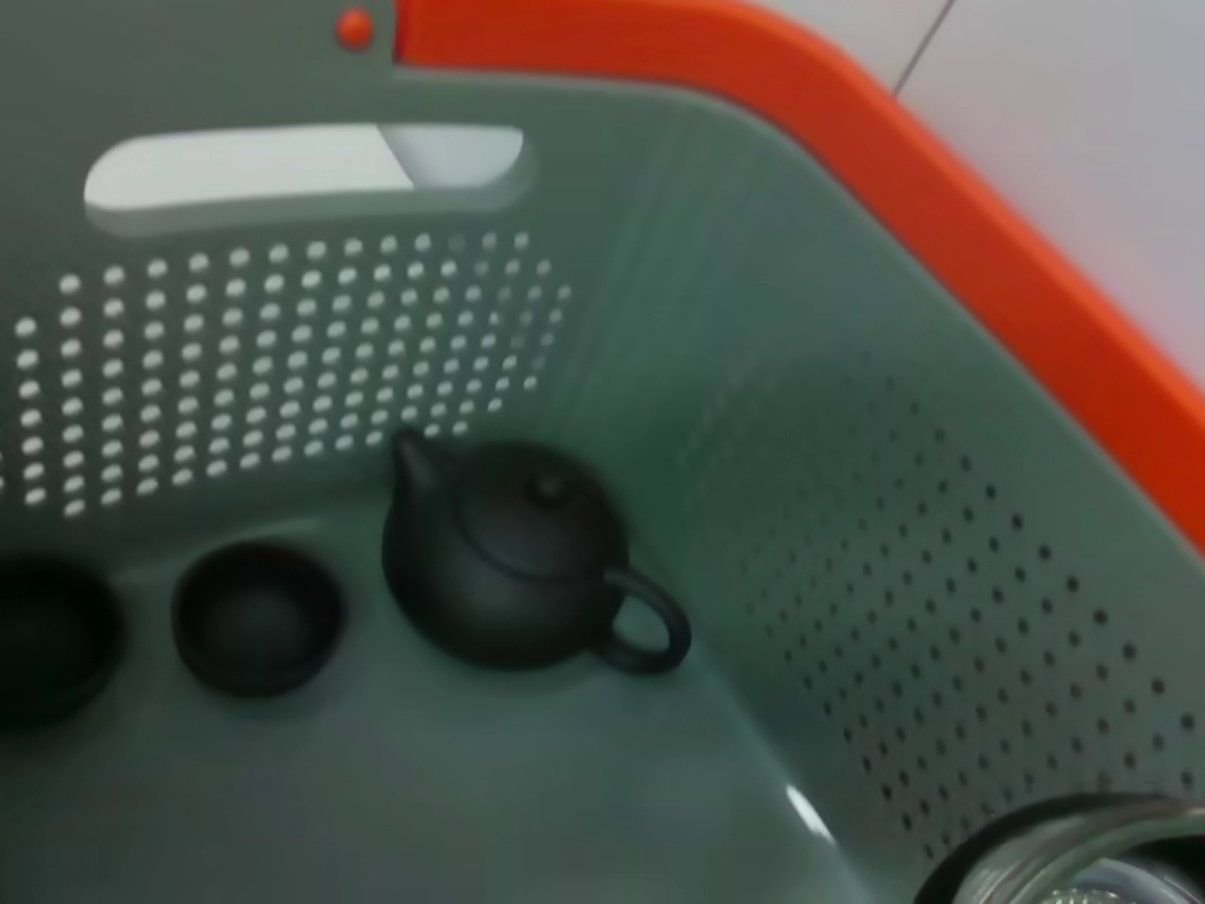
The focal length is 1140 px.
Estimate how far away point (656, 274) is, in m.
0.353
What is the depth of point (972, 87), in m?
0.294
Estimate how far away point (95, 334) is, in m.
0.281
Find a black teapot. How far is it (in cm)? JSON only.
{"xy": [503, 550], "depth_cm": 34.6}
